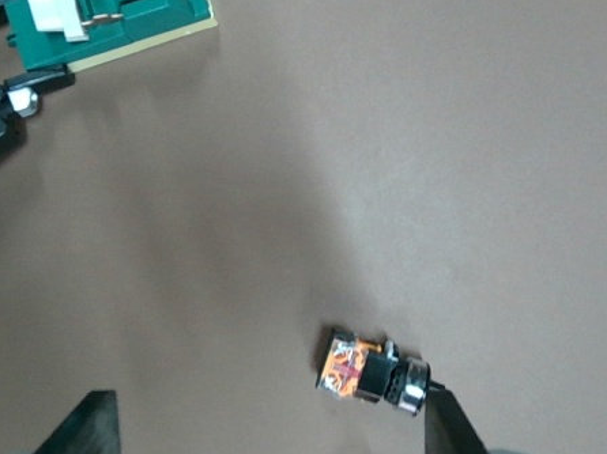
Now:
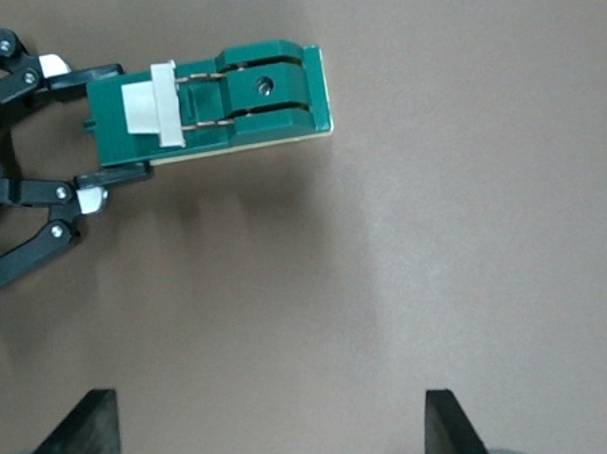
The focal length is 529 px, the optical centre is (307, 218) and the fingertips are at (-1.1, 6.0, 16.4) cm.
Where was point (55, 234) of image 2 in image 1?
out of view
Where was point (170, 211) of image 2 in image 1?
[94, 110]
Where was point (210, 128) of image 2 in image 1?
[107, 23]
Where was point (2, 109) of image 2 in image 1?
out of view
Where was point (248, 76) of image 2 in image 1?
out of view
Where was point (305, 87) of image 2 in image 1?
out of view
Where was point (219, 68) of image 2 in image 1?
out of view
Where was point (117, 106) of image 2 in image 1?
[27, 14]
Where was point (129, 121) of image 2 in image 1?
[38, 23]
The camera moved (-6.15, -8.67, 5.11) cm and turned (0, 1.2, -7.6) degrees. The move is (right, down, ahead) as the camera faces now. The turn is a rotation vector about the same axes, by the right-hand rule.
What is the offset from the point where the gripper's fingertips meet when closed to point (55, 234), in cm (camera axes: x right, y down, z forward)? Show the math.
In image 1: out of view, so can't triangulate
Estimated depth: about 25.7 cm
Right of the camera = (x - centre x) * depth / focal length = (55 - 307) * 25.7 / 529 = -12.2 cm
Down from the camera = (y - centre y) * depth / focal length = (234 - 218) * 25.7 / 529 = 0.8 cm
Offset = (right, down, depth) - fingertips = (-12.2, 0.8, 25.7) - (-1.1, 6.0, 16.4) = (-11.1, -5.2, 9.3) cm
Would the fingertips close on that exact spot? no
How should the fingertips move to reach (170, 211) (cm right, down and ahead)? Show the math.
In image 1: (94, 110)
Lens distortion: small
With the camera's turn undone = (94, 110) rotated by (0, -1.2, 7.6) degrees = (97, 81)
Shift in y = 81 - 211 = -130 px
Pixels from centre = 81 - 218 = -137 px
Depth = (focal length * move down - pixels from centre * move ahead) / shift = (529 * (-8.67) - (-137) * 5.11) / (-130) = (-4586.43 - (-700.07)) / (-130) = -3886.36 / (-130) = 29.9 cm
Right of the camera = (x - centre x) * depth / focal length = (170 - 307) * 29.9 / 529 = -7.7 cm
Down from the camera = (y - centre y) * depth / focal length = (211 - 218) * 29.9 / 529 = -0.4 cm
Offset = (right, down, depth) - fingertips = (-7.7, -0.4, 29.9) - (-1.1, 6.0, 16.4) = (-6.6, -6.4, 13.5) cm
Would the fingertips close on that exact spot? no
